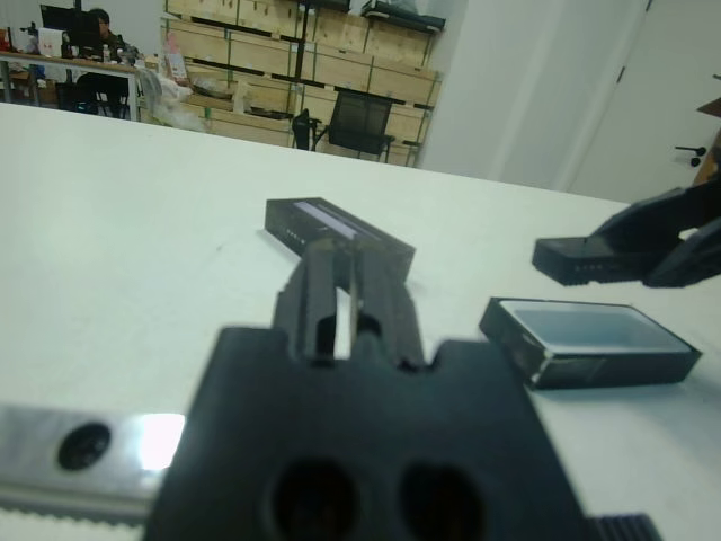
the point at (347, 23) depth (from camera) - 2.381m
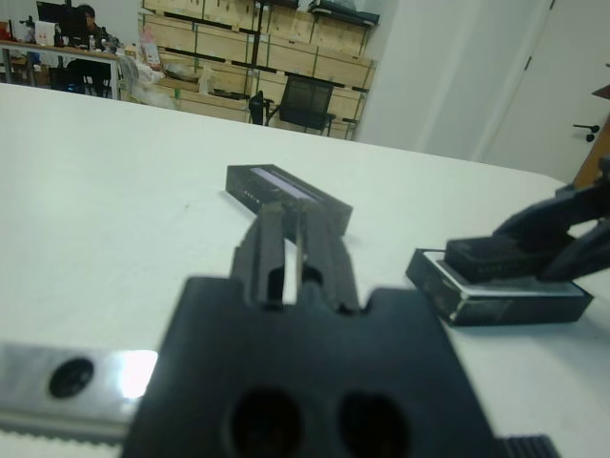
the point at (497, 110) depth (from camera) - 2.325m
